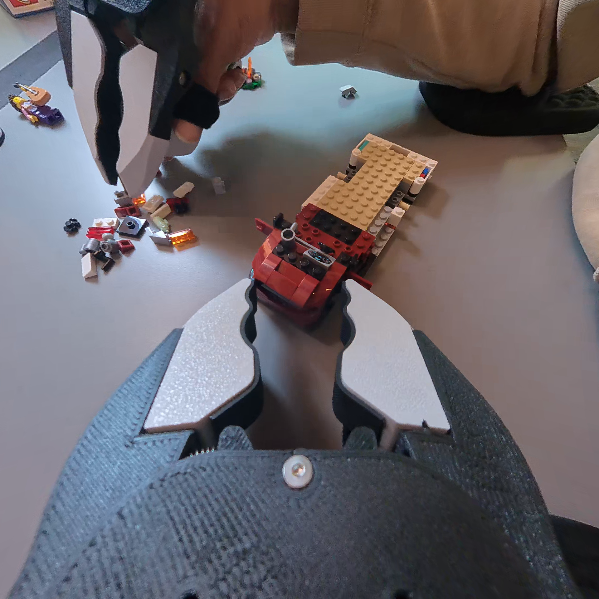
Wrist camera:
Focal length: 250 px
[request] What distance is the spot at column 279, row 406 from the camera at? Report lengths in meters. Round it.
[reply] 0.14 m.
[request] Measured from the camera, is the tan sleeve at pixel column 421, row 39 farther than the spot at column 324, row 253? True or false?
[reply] True.
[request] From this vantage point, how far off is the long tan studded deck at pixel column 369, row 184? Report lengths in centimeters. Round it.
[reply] 19 cm.
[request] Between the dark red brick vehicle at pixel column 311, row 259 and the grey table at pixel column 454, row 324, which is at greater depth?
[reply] The grey table.
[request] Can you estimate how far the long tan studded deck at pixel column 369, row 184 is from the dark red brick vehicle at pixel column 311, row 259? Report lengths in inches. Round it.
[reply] 4 in.
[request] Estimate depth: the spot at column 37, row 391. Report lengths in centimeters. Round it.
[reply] 14 cm.
